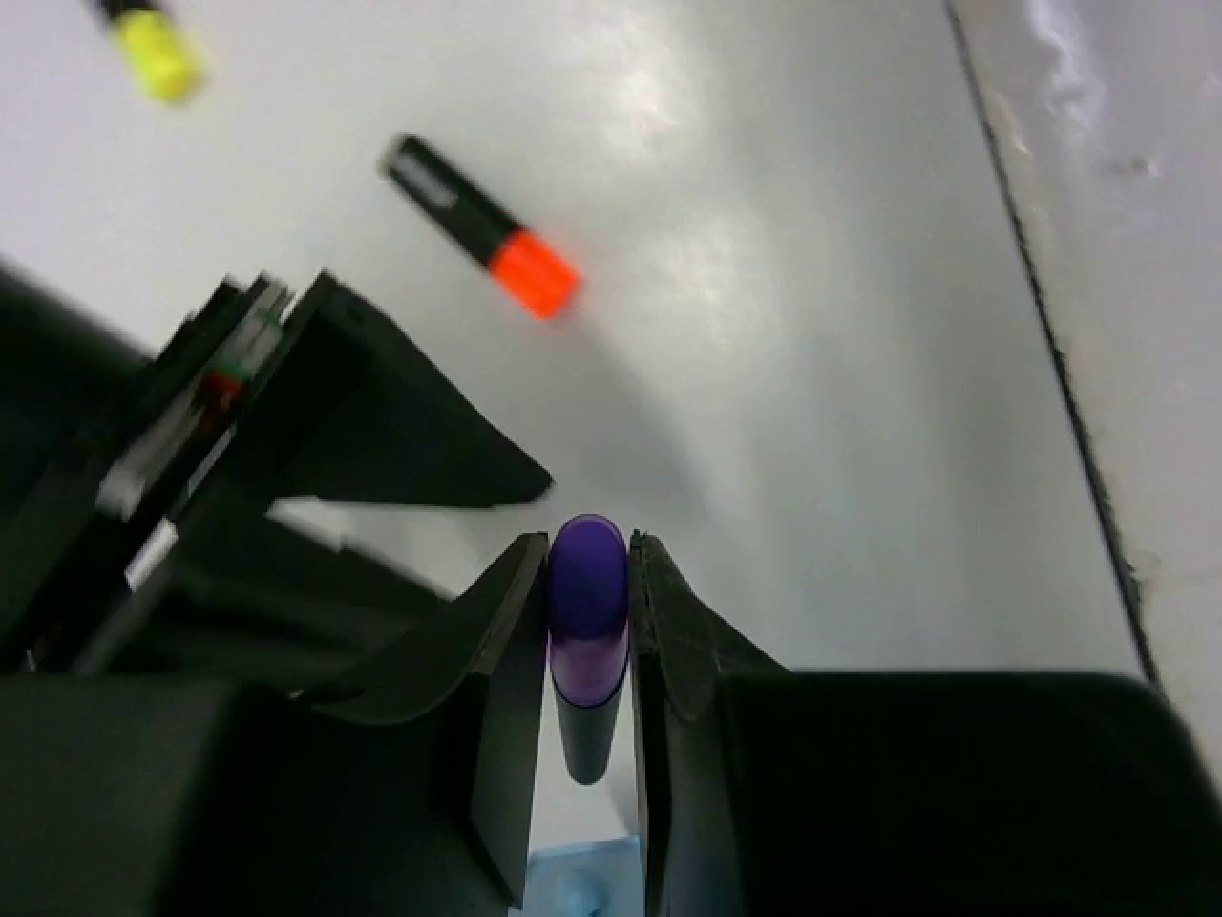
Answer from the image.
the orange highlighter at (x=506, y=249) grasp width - 25 millimetres
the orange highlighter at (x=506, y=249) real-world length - 107 millimetres
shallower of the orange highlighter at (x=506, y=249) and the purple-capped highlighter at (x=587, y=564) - the purple-capped highlighter
